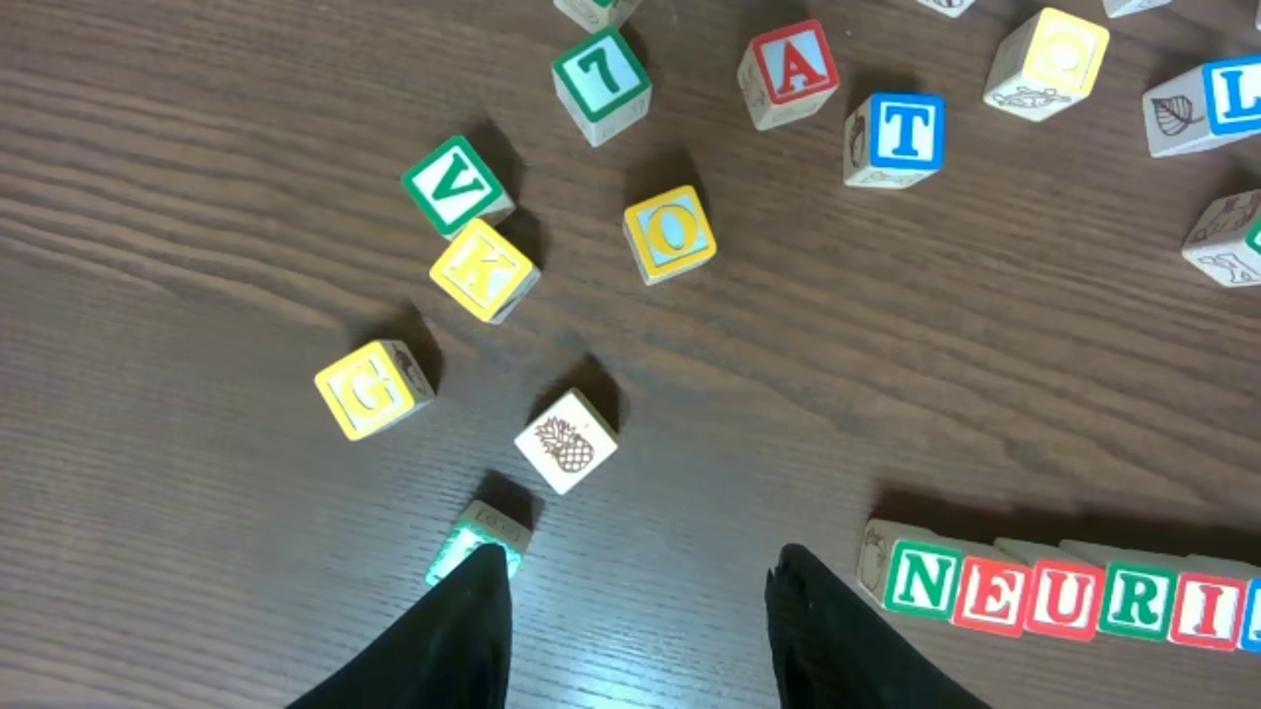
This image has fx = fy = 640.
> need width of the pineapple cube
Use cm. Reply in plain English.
I'd estimate 3.3 cm.
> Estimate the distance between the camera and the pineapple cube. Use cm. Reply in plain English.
It's about 25.2 cm away.
